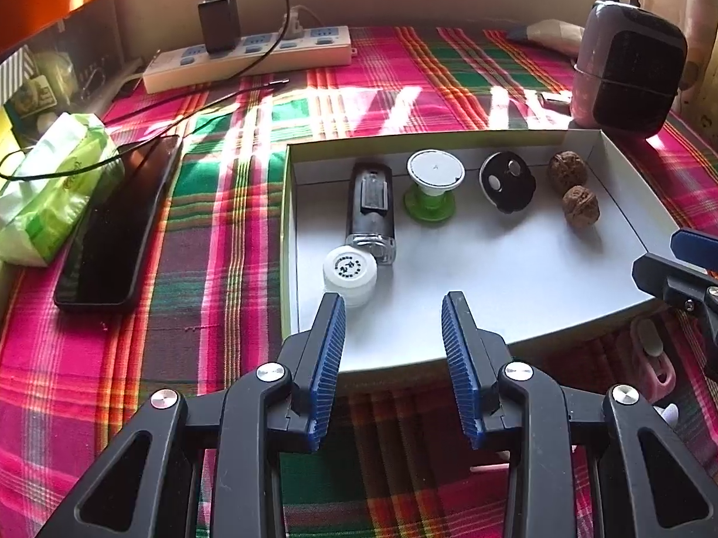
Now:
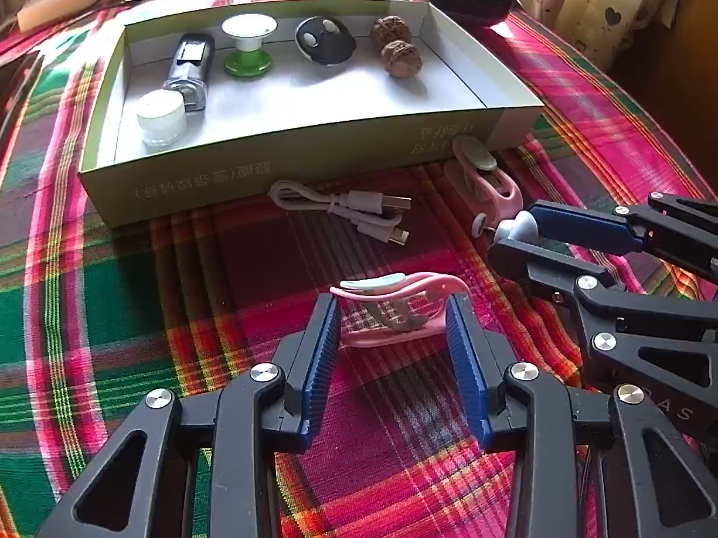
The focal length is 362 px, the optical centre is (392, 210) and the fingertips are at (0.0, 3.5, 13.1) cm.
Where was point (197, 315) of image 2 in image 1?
[398, 487]
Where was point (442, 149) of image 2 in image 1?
[620, 325]
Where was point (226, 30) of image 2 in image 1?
[412, 172]
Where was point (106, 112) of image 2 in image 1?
[288, 264]
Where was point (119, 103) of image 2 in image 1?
[293, 244]
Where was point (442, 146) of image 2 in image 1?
[622, 323]
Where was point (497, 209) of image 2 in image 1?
[653, 392]
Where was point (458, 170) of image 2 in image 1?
[628, 345]
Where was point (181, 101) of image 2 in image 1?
[374, 264]
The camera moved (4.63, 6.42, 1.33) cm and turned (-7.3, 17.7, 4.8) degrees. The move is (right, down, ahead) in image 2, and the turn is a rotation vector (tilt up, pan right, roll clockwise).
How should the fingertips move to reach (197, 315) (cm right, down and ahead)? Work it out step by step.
In image 1: (398, 487)
Lens distortion: too large to triangulate
Estimated depth ≈ 11.8 cm
Right of the camera ≈ -7.4 cm
Down from the camera ≈ 3.9 cm
Offset = (right, down, depth) - fingertips = (-7.4, 3.9, 11.8) - (0.0, 3.5, 13.1) = (-7.4, 0.4, -1.3) cm
Between the fingers? no
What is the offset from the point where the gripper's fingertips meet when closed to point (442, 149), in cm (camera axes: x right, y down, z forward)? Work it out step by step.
In image 1: (620, 325)
Lens distortion: too large to triangulate
Estimated depth ≈ 18.6 cm
Right of the camera = (x - centre x) * depth / focal length = (442 - 392) * 18.6 / 362 = 2.6 cm
Down from the camera = (y - centre y) * depth / focal length = (149 - 210) * 18.6 / 362 = -3.1 cm
Offset = (right, down, depth) - fingertips = (2.6, -3.1, 18.6) - (0.0, 3.5, 13.1) = (2.6, -6.6, 5.5) cm
Between the fingers? no
